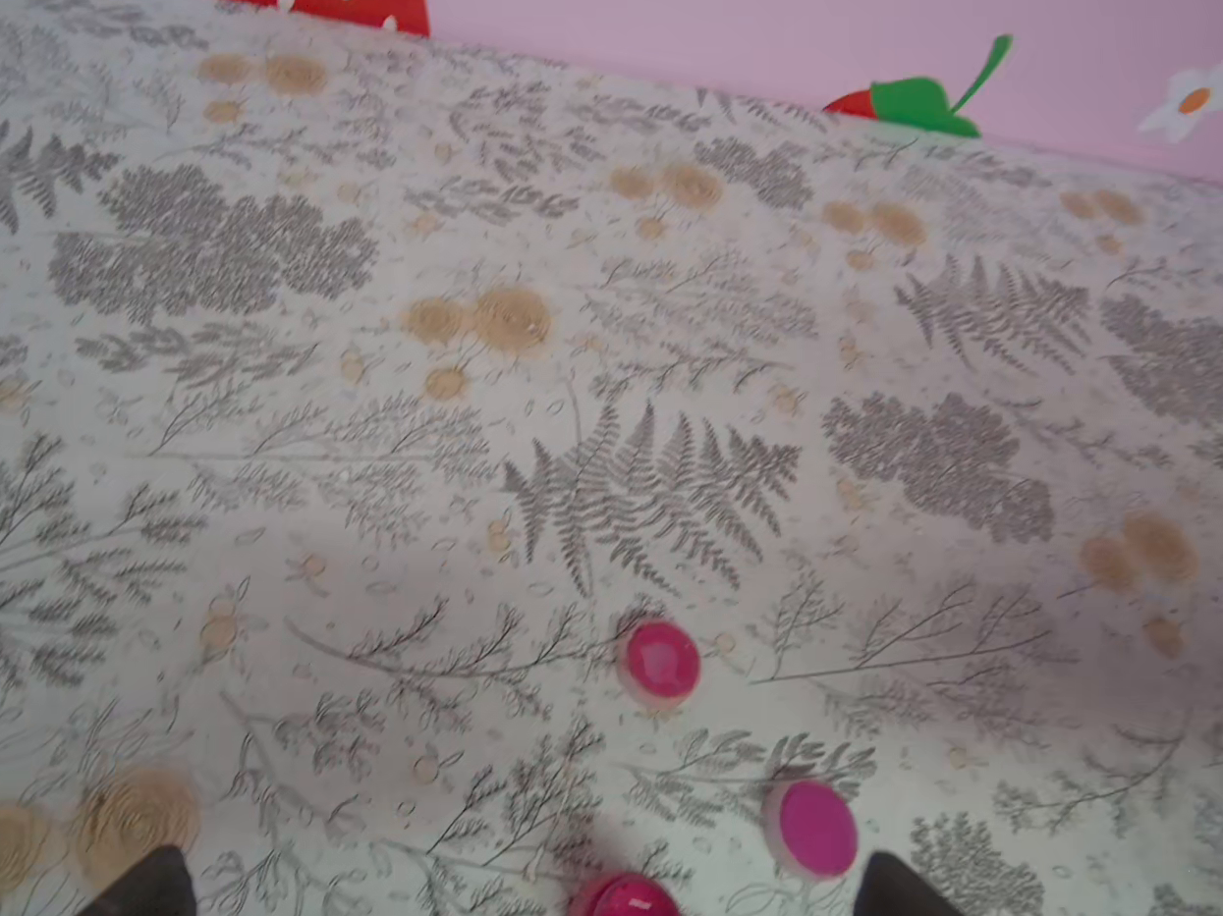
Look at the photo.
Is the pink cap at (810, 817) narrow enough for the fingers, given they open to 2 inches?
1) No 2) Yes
2)
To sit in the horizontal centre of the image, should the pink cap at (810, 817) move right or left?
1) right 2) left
2)
